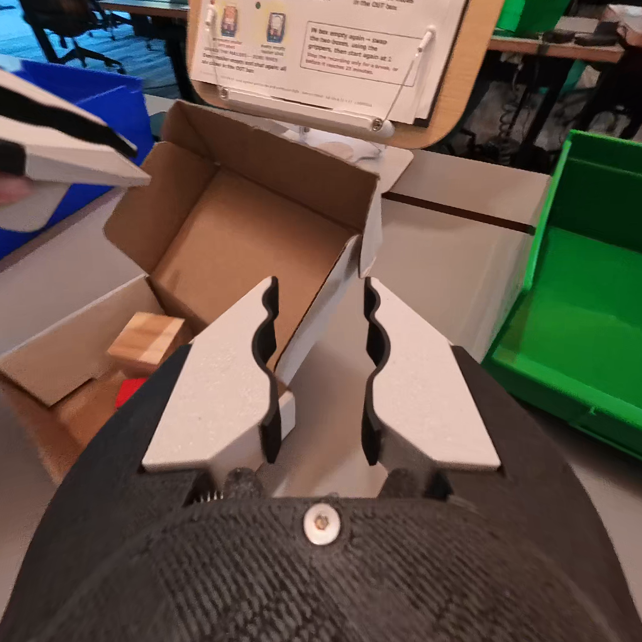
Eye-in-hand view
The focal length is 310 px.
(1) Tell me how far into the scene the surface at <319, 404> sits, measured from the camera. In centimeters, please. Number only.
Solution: 23.6
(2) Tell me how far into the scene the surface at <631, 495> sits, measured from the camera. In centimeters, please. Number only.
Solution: 20.4
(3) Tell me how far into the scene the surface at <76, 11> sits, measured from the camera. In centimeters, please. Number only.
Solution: 253.9
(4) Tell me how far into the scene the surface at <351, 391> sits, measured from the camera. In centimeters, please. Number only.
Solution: 24.4
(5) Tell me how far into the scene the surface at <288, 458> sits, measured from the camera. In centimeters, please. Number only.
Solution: 21.3
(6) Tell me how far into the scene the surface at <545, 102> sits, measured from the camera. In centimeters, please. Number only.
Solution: 139.7
